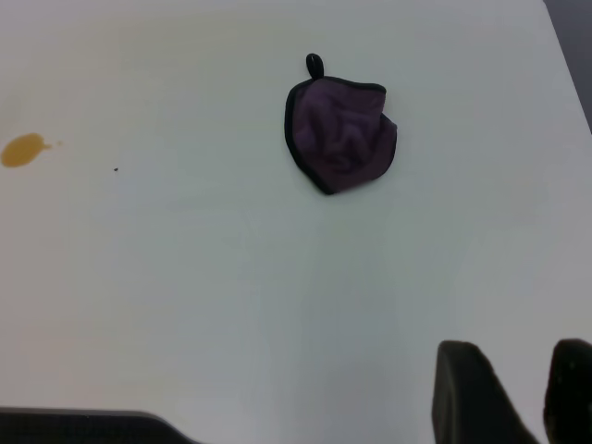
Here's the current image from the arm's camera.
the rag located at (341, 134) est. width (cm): 13.4
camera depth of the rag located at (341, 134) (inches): 23.5
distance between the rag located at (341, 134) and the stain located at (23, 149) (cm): 33.4
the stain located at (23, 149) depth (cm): 59.4
